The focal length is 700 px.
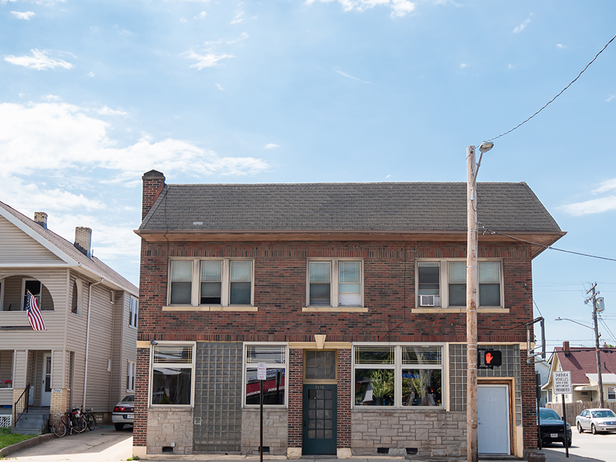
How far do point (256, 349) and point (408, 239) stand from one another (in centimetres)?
585

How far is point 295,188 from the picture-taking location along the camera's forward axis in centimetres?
2395

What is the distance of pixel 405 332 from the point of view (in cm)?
2128

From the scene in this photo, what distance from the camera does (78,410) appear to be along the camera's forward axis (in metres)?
28.4

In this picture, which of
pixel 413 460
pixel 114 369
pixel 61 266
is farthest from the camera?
pixel 114 369

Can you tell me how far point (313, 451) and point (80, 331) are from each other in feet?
44.3

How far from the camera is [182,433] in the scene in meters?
21.0

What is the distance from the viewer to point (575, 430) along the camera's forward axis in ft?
158

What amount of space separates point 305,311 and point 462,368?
16.9ft

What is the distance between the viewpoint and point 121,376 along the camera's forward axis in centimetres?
3518

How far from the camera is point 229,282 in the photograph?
22.1m

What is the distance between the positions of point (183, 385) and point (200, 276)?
346 centimetres

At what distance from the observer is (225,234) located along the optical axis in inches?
854

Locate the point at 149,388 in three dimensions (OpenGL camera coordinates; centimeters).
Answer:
(-490, -490, -2135)

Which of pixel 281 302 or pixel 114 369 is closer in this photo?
pixel 281 302

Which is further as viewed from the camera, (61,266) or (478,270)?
(61,266)

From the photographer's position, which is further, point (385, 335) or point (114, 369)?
point (114, 369)

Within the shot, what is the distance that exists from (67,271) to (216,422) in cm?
1121

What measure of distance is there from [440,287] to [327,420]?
5444mm

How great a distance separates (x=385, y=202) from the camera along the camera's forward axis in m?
22.9

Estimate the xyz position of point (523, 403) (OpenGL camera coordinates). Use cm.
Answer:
(657, -526, -2081)

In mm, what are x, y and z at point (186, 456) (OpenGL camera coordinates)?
(-3694, -6858, -20727)

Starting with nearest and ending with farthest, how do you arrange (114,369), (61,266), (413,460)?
(413,460) < (61,266) < (114,369)
